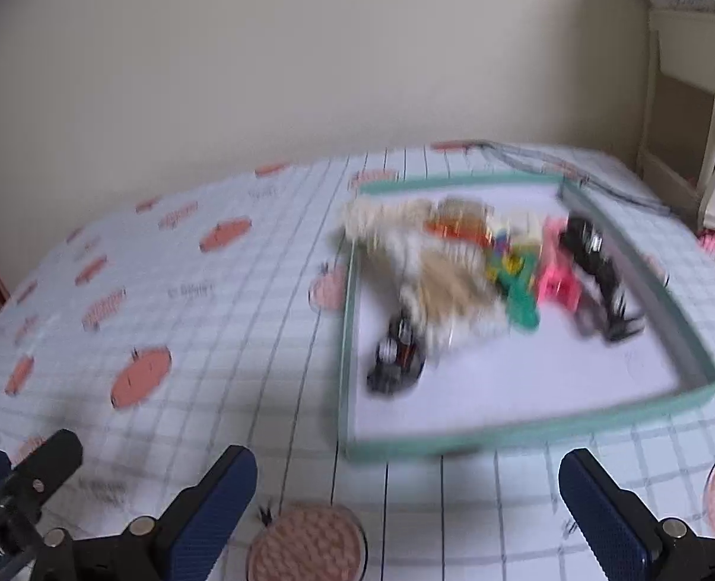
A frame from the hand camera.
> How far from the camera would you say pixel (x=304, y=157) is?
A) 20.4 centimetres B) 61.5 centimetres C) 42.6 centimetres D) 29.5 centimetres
B)
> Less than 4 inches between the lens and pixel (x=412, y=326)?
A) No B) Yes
A)
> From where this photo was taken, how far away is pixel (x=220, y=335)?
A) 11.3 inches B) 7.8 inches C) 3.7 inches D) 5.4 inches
A)
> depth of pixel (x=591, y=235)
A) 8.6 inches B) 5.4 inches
A)
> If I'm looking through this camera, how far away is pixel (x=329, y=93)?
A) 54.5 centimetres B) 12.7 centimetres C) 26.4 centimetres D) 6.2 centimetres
A)
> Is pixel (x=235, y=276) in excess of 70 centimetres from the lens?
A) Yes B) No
B)
